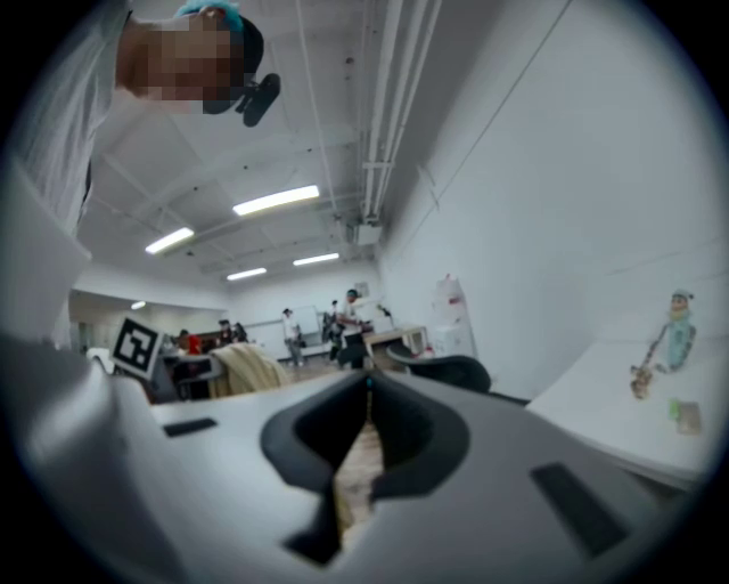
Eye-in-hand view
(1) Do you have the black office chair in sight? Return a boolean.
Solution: true
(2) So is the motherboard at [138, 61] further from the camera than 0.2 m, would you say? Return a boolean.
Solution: no motherboard in this image
